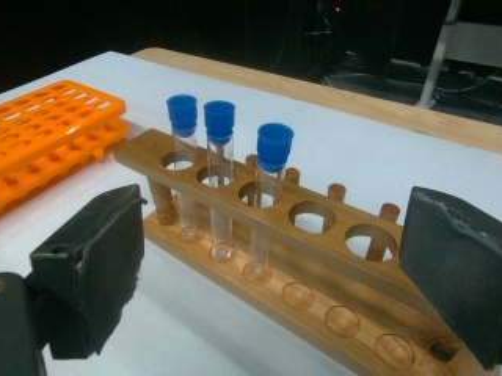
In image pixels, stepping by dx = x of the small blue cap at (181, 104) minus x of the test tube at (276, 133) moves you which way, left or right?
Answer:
Left.
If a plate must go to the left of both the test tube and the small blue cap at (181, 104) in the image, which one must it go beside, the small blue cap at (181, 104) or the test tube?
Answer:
The small blue cap.
